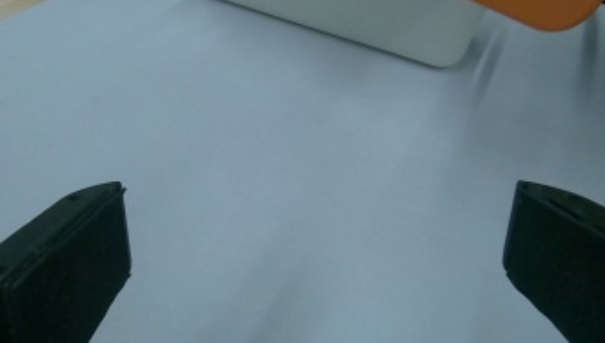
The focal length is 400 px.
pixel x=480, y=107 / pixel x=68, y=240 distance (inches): 11.7
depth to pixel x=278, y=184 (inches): 9.3
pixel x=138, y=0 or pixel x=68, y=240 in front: pixel x=68, y=240
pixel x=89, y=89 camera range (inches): 11.0
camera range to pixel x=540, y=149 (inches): 10.8
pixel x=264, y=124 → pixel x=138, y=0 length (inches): 8.5
